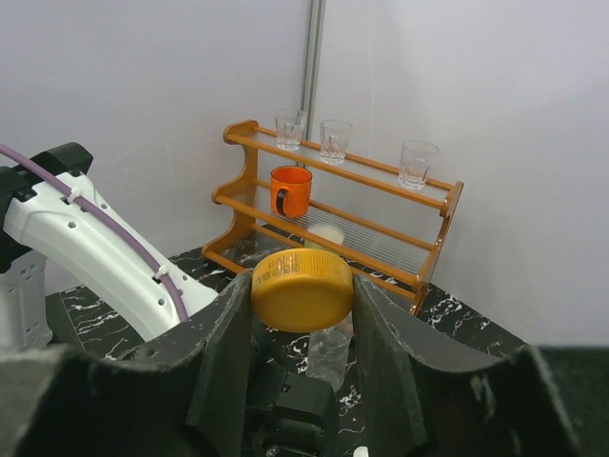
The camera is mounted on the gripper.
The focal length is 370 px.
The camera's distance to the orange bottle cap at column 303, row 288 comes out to 12.4 centimeters.
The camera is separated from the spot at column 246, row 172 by 90.1 centimeters.
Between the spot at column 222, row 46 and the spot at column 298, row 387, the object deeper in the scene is the spot at column 222, row 46.
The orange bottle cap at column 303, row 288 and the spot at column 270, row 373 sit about 25.6 centimeters from each other.
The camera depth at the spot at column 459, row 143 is 75.3 centimeters.
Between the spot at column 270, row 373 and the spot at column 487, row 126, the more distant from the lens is the spot at column 487, row 126.
